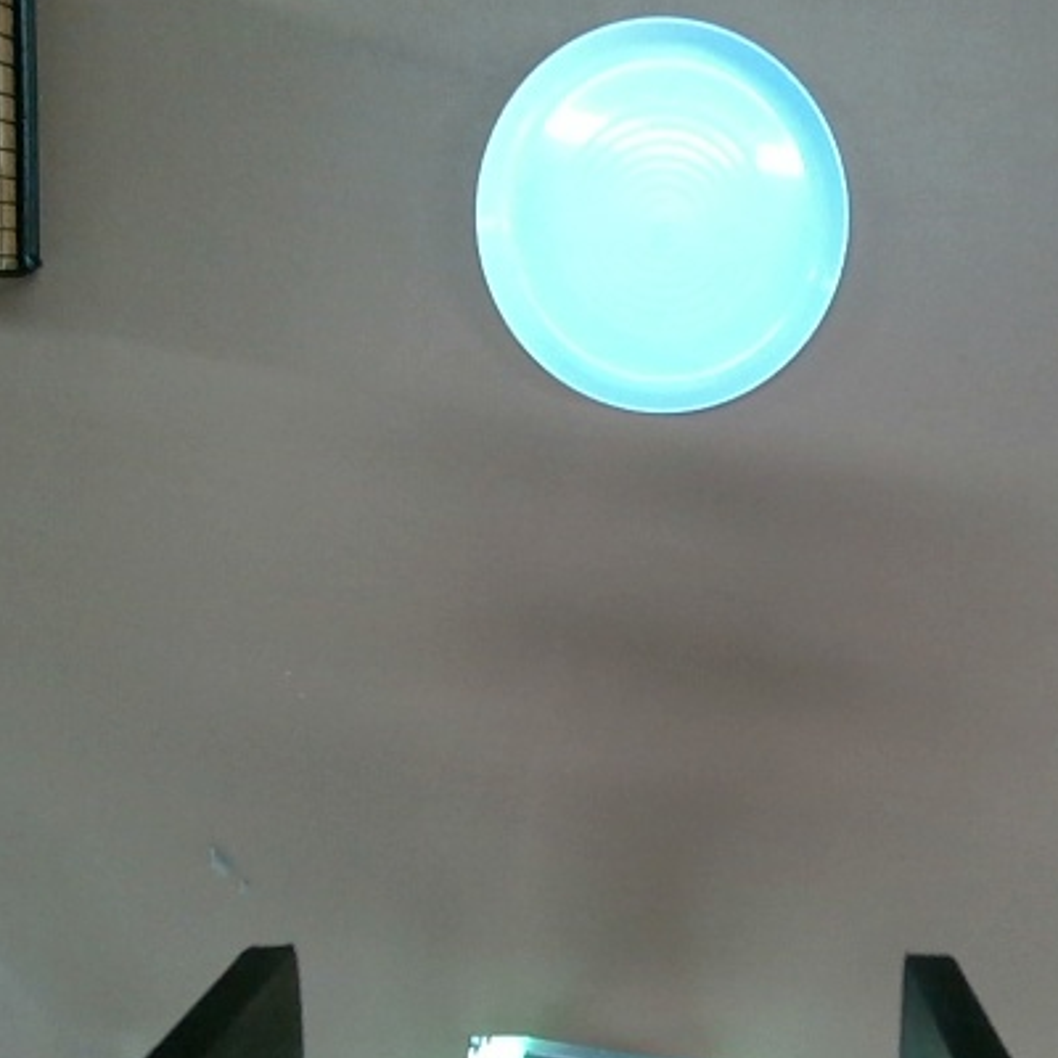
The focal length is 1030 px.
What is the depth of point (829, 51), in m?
0.495
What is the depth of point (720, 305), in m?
0.533
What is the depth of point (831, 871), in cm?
64.9
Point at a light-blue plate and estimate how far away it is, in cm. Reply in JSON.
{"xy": [662, 191], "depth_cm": 51.5}
